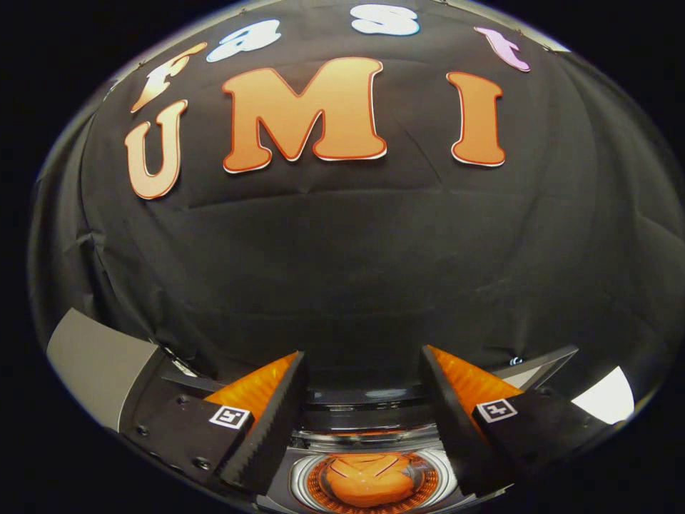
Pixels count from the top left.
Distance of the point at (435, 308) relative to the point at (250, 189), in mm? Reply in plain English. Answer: The distance of the point at (250, 189) from the point at (435, 308) is about 624 millimeters.
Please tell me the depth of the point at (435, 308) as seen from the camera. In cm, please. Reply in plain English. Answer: The estimated depth of the point at (435, 308) from the camera is 63.2 centimeters.
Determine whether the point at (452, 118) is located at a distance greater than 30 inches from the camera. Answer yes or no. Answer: No.
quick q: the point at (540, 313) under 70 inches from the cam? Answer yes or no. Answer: Yes.
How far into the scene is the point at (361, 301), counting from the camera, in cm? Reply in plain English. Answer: The point at (361, 301) is at a depth of 61.8 centimeters.
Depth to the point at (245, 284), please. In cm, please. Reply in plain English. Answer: Seen from the camera, the point at (245, 284) lies at a depth of 60.7 centimeters.
